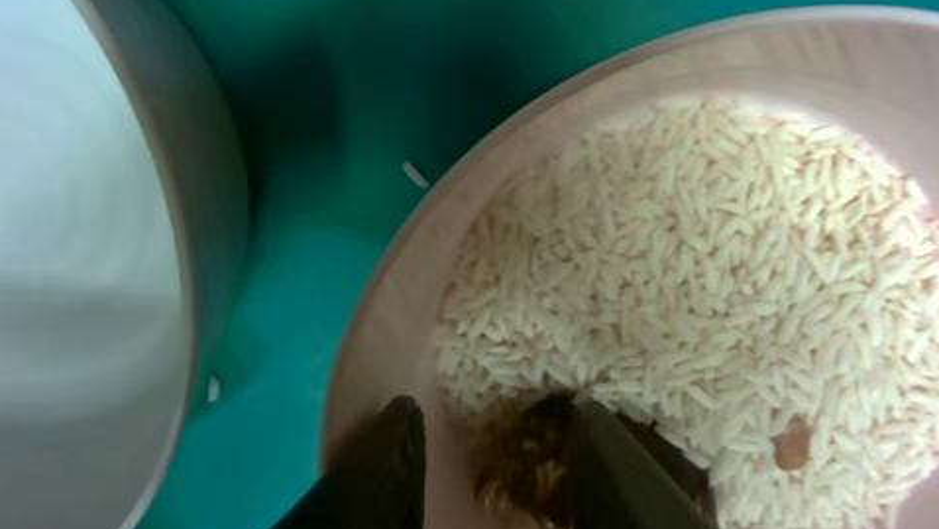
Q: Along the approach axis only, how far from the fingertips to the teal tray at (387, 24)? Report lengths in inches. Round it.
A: 2 inches
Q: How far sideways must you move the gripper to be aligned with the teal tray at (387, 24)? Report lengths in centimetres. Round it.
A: 2 centimetres left
